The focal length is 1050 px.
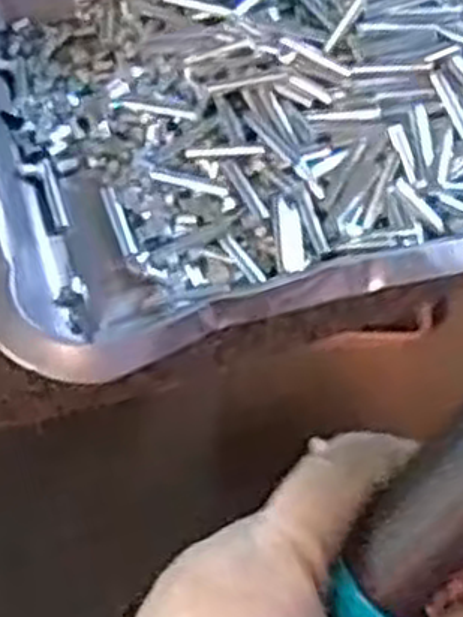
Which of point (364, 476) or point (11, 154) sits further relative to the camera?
point (11, 154)

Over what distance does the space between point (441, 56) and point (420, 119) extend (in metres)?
0.025

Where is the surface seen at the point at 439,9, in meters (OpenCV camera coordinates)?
(0.075, -0.108, 0.369)

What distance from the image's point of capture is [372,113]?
35.9 centimetres

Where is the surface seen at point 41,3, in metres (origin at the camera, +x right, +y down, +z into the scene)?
(-0.072, -0.115, 0.399)

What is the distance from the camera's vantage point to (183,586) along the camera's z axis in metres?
0.265

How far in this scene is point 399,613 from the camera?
26.0 centimetres

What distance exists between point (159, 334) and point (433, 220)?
100 millimetres

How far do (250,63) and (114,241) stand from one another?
0.082m

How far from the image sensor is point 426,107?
35.8 cm

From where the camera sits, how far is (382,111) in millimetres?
359

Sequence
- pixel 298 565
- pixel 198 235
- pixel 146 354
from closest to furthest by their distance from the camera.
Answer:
pixel 298 565 < pixel 146 354 < pixel 198 235

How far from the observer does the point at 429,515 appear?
10.08 inches

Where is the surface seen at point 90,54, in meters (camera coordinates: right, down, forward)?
(-0.052, -0.094, 0.390)

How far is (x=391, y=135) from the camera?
13.98 inches

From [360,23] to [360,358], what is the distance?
23.39 inches

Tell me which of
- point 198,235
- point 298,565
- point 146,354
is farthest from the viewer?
point 198,235

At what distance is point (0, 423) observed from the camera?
377mm

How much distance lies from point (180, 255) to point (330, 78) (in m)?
0.082

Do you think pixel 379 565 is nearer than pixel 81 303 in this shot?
Yes

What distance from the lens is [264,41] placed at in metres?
0.375

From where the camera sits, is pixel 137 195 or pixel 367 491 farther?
pixel 137 195

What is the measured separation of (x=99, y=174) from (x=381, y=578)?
0.579ft
